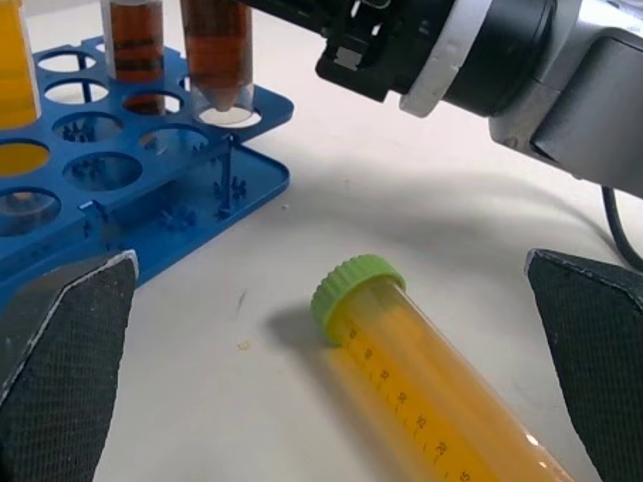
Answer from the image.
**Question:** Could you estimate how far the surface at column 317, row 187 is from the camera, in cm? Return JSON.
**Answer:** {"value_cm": 29.0}

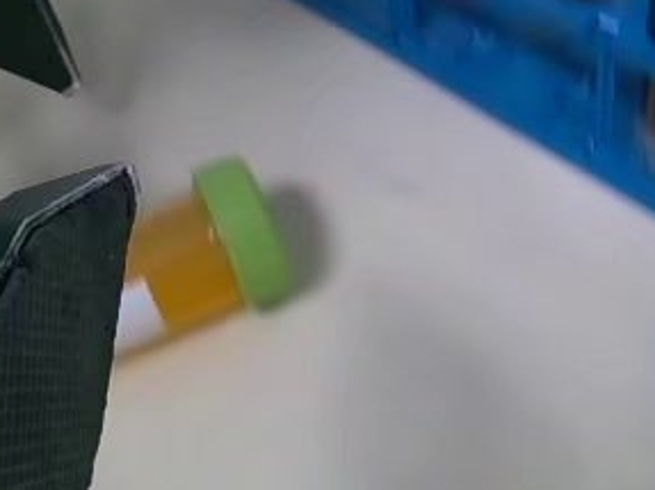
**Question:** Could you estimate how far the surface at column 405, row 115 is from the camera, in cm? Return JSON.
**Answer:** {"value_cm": 25.3}

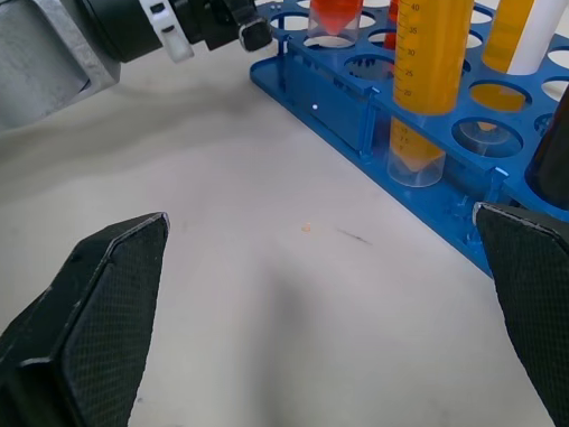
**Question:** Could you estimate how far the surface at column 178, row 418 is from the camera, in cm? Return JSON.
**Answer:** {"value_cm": 14.4}

